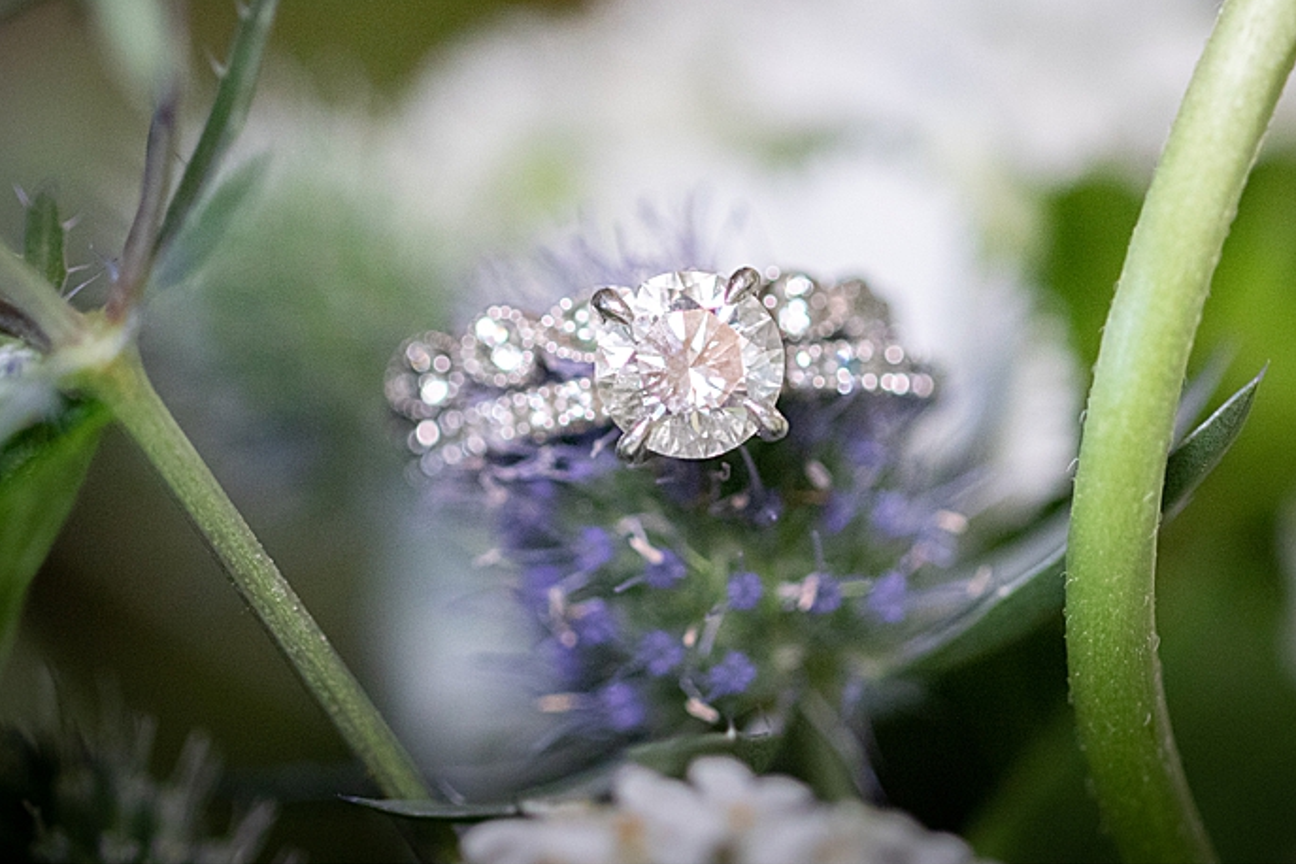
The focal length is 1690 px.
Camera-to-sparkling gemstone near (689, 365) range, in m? 0.064 meters
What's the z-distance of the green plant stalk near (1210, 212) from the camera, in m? 0.056 meters
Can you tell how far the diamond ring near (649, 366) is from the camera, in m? 0.064 meters
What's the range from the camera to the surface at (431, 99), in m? 0.072 meters
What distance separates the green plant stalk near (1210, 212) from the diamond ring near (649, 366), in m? 0.022 meters
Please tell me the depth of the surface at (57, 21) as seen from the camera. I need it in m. 0.069 meters
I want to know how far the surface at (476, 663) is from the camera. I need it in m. 0.071 meters
